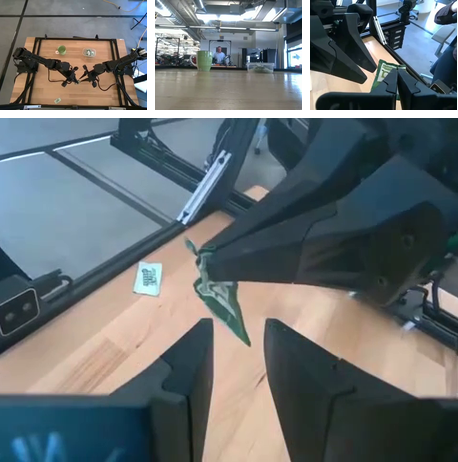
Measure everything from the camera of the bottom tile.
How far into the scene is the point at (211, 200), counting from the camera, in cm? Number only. 60.5
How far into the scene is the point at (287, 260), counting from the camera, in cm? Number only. 11.5
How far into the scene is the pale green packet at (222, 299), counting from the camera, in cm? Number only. 12.3
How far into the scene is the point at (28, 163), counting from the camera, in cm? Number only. 172.3
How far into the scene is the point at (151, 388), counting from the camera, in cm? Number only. 6.1
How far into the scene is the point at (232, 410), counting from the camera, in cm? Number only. 33.7
